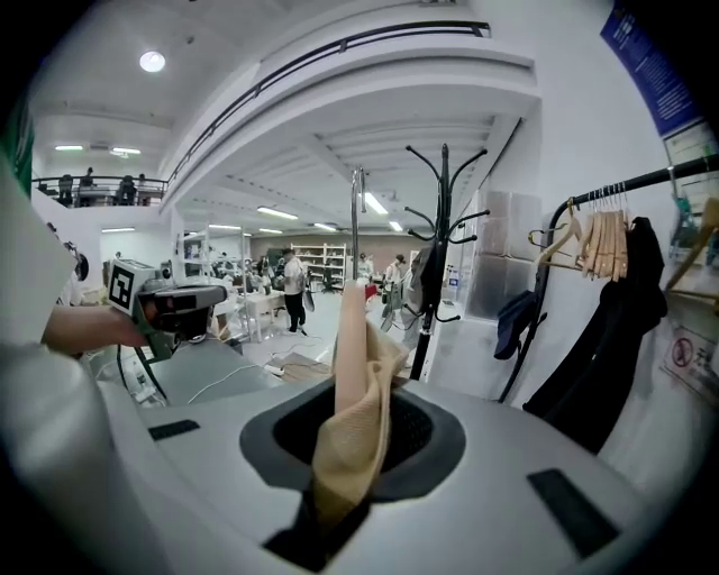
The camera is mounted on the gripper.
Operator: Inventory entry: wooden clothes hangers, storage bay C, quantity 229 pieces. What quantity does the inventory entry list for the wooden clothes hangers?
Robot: 229 pieces
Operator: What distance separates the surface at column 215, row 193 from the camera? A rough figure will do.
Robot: around 2.8 m
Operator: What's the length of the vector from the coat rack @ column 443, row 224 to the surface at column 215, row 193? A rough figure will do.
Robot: around 4.6 m
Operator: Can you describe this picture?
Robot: A fisheye view of a busy indoor workspace shows a grey surface with a tan cloth-like item in a dark opening up front, hanging clothes and wooden hangers at the right, and people working in the background.
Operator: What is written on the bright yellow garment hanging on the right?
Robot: The garment hanging there is black, not yellow.
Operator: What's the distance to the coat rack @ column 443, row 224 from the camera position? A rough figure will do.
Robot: around 0.6 m
